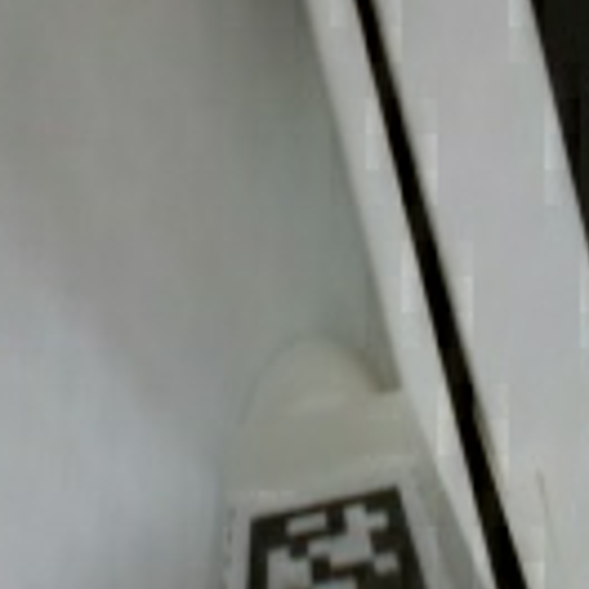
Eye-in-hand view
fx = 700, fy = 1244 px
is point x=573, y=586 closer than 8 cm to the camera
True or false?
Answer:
False
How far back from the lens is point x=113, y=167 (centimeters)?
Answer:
14.1 cm
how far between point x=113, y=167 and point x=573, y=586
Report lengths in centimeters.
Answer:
9.6 cm
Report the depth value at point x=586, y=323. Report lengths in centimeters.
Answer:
11.4 cm
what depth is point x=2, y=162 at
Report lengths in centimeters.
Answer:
14.2 cm
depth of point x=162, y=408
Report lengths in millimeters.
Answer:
147 mm
